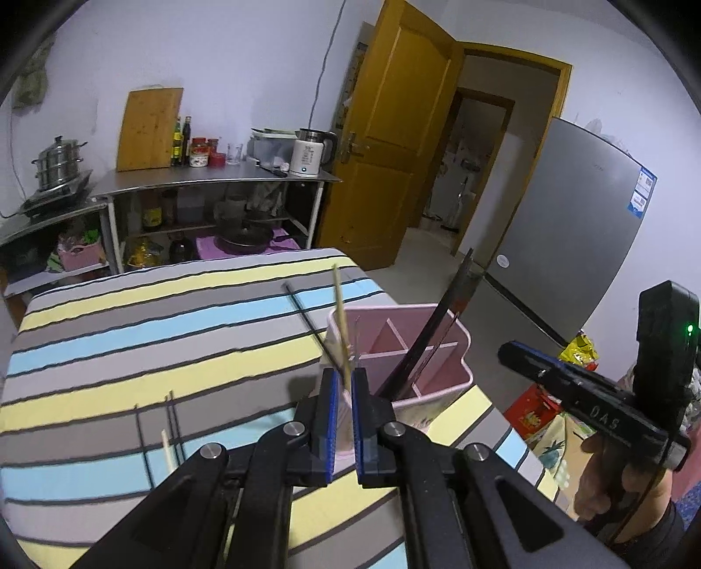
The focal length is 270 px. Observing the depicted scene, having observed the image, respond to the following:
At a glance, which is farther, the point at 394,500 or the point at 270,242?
the point at 270,242

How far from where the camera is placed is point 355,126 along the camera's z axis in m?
1.222

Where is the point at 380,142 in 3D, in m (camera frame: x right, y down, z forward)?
(0.191, -0.962, 1.368)

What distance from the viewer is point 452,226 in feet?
11.865

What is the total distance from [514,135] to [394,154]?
167.9cm

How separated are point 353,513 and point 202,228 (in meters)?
1.466

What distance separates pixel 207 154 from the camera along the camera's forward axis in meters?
1.082

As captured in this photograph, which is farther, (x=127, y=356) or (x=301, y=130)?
(x=301, y=130)

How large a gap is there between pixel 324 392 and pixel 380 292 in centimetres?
46.4

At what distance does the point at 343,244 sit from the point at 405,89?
1109 millimetres

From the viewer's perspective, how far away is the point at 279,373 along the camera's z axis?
341 mm

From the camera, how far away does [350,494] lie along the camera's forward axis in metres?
0.235

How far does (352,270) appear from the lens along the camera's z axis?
59.9cm

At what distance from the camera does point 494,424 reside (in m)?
0.344

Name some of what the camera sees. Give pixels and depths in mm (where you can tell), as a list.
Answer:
- metal shelf (210,175): 957 mm
- striped tablecloth (154,328): 328 mm
- grey fridge (578,219)
- black chopstick (309,317): 441 mm
- light wooden chopstick (341,315)
- steamer pot (57,162)

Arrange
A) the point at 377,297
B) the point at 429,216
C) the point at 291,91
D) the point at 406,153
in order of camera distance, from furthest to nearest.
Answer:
the point at 429,216, the point at 406,153, the point at 291,91, the point at 377,297

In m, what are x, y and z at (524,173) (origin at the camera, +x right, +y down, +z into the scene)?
(1.762, -1.324, 2.021)

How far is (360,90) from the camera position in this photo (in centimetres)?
108.1
